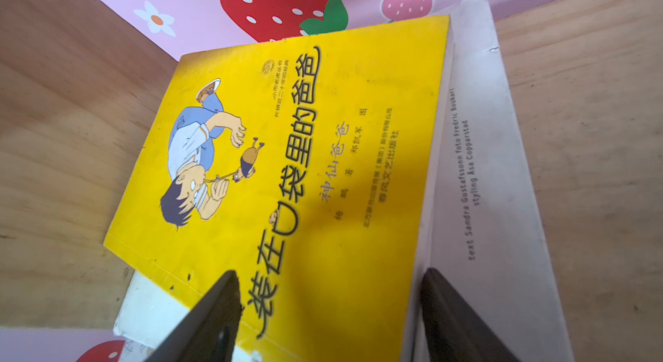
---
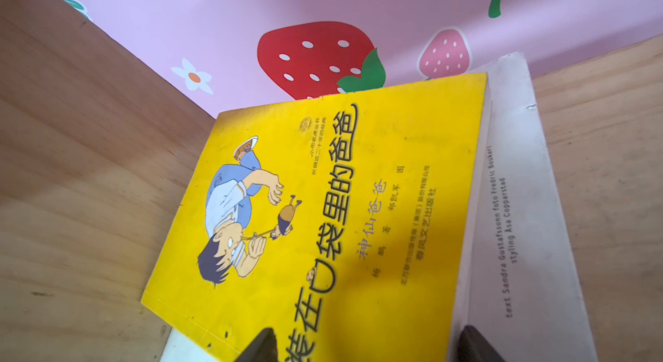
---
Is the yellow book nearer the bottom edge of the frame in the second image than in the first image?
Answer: Yes
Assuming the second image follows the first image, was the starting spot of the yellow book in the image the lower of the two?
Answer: No
